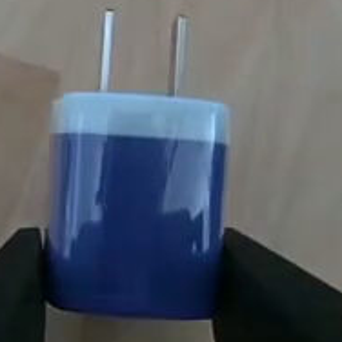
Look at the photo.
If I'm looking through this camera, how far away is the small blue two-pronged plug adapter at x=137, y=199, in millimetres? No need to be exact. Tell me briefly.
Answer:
I'd estimate 95 millimetres.
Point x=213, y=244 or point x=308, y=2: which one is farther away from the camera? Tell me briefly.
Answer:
Point x=308, y=2, it's more distant.
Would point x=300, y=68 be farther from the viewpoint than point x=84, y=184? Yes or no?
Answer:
Yes.
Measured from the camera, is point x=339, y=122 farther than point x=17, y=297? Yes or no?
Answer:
Yes.
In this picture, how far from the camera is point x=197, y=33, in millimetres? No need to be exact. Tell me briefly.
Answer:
Approximately 147 millimetres.
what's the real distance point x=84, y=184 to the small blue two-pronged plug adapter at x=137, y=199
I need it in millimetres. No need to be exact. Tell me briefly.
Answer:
9 millimetres or so.
